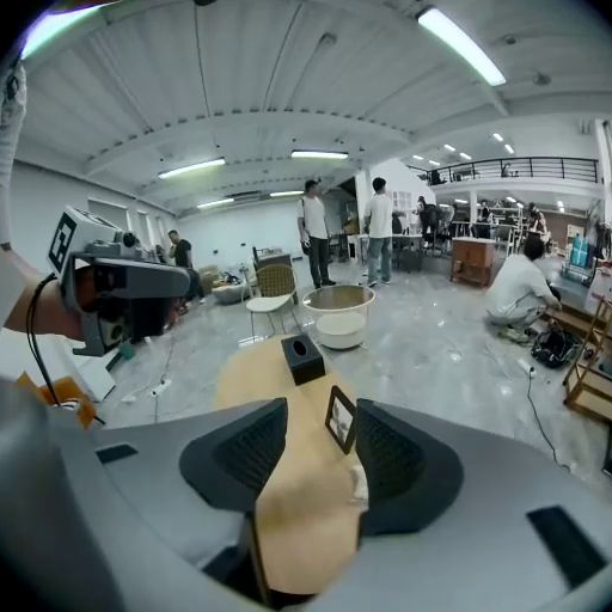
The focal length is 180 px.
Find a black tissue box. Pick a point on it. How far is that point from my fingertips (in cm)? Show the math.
Where the fingertips would meet: pixel (314, 392), depth ≈ 10.7 cm
Black tissue box: pixel (313, 368), depth ≈ 64.2 cm
Forward = object depth - fingertip depth = 64.2 - 10.7 = 53.5 cm
Right of the fingertips ≈ -3.6 cm
Down from the fingertips ≈ 17.1 cm
Distance = sqrt(forward^2 + right^2 + down^2) = sqrt(53.5^2 + (-3.6)^2 + 17.1^2) = 56.3 cm
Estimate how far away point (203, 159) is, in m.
2.33
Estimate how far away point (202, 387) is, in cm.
122.7
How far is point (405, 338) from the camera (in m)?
1.56
